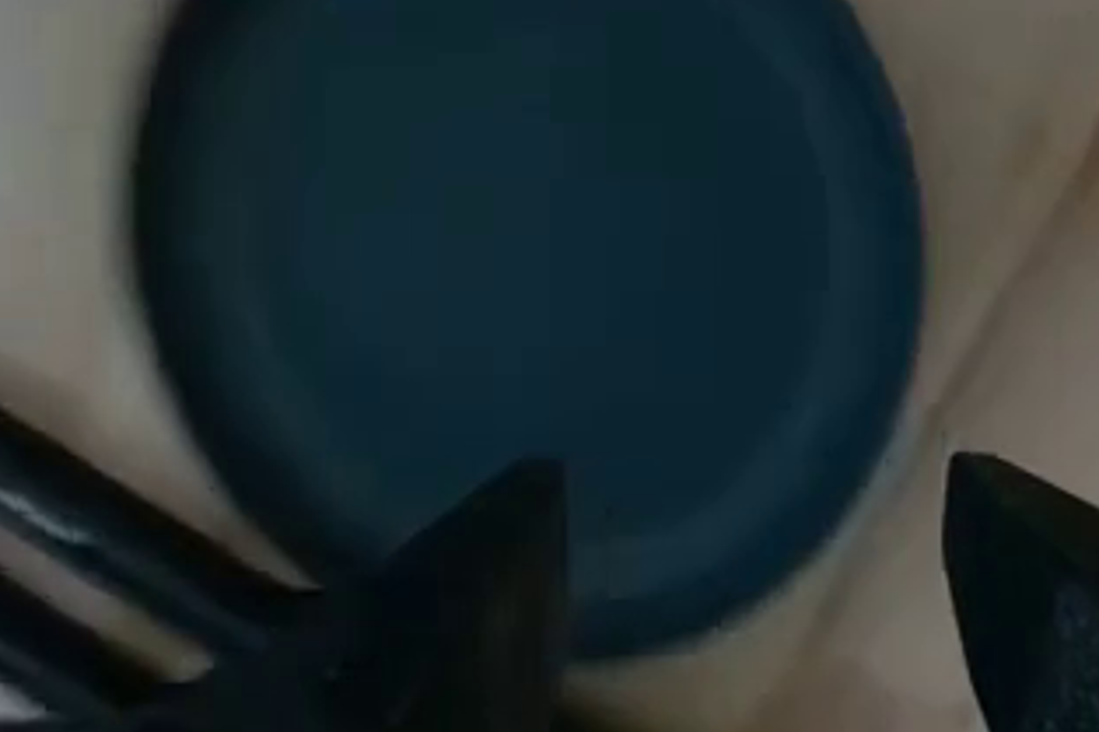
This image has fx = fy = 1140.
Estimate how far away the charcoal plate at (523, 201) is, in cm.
28.2
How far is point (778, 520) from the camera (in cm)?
26.2
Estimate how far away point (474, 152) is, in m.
0.268
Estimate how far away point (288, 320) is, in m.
0.287
